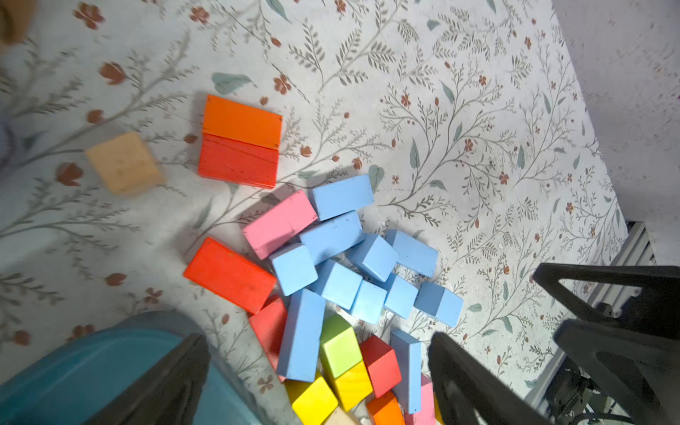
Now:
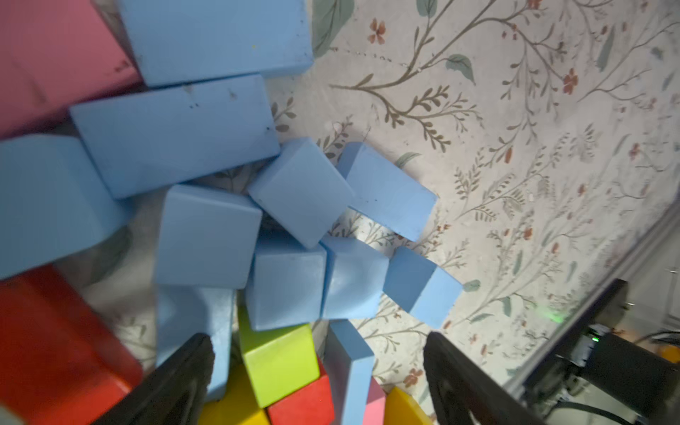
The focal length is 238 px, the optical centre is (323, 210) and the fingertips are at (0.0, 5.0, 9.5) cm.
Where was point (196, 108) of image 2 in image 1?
[335, 228]
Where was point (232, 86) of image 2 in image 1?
[346, 217]
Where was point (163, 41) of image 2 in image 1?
[325, 205]
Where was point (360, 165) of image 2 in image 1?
[397, 240]
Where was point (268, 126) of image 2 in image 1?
[360, 229]
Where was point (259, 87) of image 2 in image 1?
[355, 215]
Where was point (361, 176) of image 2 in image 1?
[398, 245]
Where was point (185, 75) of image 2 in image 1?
[331, 215]
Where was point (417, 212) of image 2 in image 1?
[427, 260]
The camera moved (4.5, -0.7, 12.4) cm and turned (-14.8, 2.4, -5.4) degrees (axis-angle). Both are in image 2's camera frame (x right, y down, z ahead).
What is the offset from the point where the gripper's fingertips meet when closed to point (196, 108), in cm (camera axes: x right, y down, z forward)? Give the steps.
Same point in image 1: (335, 228)
Lens distortion: small
Corrected for the turn = (335, 228) rotated by (14.8, -2.4, 5.4) degrees = (326, 167)
Shift in x = 326 - 196 = 130 px
Pixels from centre = 326 - 323 = 3 px
Depth = (focal length * move right - pixels from centre * move ahead) / shift = (238 * 4.5 - 3 * 12.4) / 130 = (1071 - 37.2) / 130 = 1033.8 / 130 = 8.0 cm
Right of the camera ≈ -4.2 cm
Down from the camera ≈ -3.2 cm
From the fingertips = (right, down, depth) - fingertips = (-4.2, -3.2, 8.0) - (0.0, 5.0, 9.5) = (-4.2, -8.2, -1.5) cm
If I closed now, would that point be between the fingertips? no
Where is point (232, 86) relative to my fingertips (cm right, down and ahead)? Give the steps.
Same point in image 1: (346, 217)
Lens distortion: small
Corrected for the turn = (346, 217) rotated by (14.8, -2.4, 5.4) degrees = (339, 156)
Shift in x = 339 - 232 = 107 px
Pixels from centre = 339 - 323 = 16 px
Depth = (focal length * move right - pixels from centre * move ahead) / shift = (238 * 4.5 - 16 * 12.4) / 107 = (1071 - 198.4) / 107 = 872.6 / 107 = 8.2 cm
Right of the camera ≈ -3.1 cm
Down from the camera ≈ -4.0 cm
From the fingertips = (right, down, depth) - fingertips = (-3.1, -4.0, 8.2) - (0.0, 5.0, 9.5) = (-3.1, -9.0, -1.3) cm
If I closed now, would that point be between the fingertips? no
